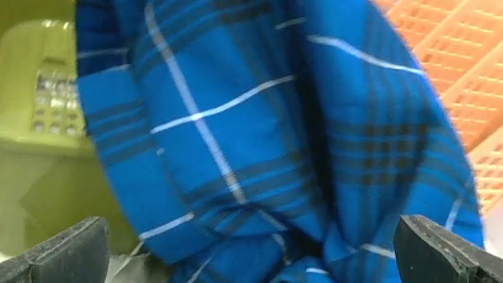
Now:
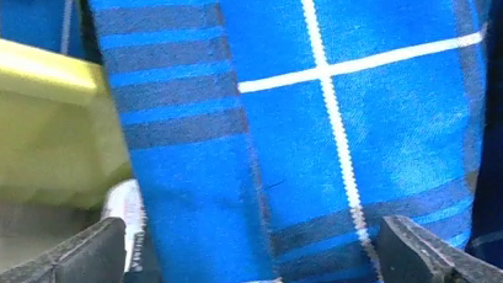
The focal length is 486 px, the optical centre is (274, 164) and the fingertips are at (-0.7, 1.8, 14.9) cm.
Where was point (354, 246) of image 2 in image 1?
[230, 193]
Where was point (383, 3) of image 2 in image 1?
[217, 80]
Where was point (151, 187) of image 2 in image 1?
[117, 185]
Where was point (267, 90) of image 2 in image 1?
[167, 129]
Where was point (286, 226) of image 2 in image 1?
[189, 190]
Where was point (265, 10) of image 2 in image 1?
[161, 96]
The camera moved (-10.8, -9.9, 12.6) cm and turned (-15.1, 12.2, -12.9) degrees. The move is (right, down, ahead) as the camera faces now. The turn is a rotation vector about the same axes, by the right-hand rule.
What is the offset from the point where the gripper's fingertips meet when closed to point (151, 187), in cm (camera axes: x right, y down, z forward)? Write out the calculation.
In image 1: (117, 185)
Lens distortion: small
Without the rotation = (117, 185) rotated by (15.1, -12.2, 12.9) degrees = (-1, -3)
Shift in y = -3 - 187 = -190 px
Pixels from centre = -3 - 164 = -167 px
Depth = (focal length * move down - pixels from centre * move ahead) / shift = (486 * (-9.9) - (-167) * 12.6) / (-190) = (-4811.4 - (-2104.2)) / (-190) = -2707.2 / (-190) = 14.2 cm
Right of the camera = (x - centre x) * depth / focal length = (151 - 274) * 14.2 / 486 = -3.6 cm
Down from the camera = (y - centre y) * depth / focal length = (187 - 164) * 14.2 / 486 = 0.7 cm
Offset = (right, down, depth) - fingertips = (-3.6, 0.7, 14.2) - (-0.7, 1.8, 14.9) = (-2.9, -1.1, -0.7) cm
Would closing now pinch that exact spot? maybe
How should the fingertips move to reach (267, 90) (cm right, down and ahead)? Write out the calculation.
In image 1: (167, 129)
Lens distortion: small
Without the rotation = (167, 129) rotated by (15.1, -12.2, 12.9) degrees = (68, -53)
Shift in x = 68 - 267 = -199 px
Pixels from centre = 68 - 274 = -206 px
Depth = (focal length * move right - pixels from centre * move ahead) / shift = (486 * (-10.8) - (-206) * 12.6) / (-199) = (-5248.8 - (-2595.6)) / (-199) = -2653.2 / (-199) = 13.3 cm
Right of the camera = (x - centre x) * depth / focal length = (267 - 274) * 13.3 / 486 = -0.2 cm
Down from the camera = (y - centre y) * depth / focal length = (90 - 164) * 13.3 / 486 = -2.0 cm
Offset = (right, down, depth) - fingertips = (-0.2, -2.0, 13.3) - (-0.7, 1.8, 14.9) = (0.5, -3.8, -1.6) cm
Would closing now pinch that exact spot? no
